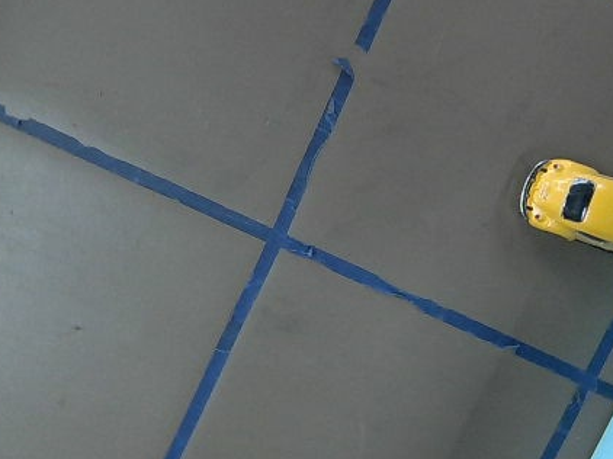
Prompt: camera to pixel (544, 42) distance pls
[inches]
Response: 17

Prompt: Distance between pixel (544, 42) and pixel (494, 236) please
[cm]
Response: 13

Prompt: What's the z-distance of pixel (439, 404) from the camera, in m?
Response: 0.46

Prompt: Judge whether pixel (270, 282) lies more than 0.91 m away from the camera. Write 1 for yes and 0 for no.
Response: 0

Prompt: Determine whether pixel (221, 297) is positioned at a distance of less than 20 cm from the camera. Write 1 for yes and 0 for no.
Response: 0

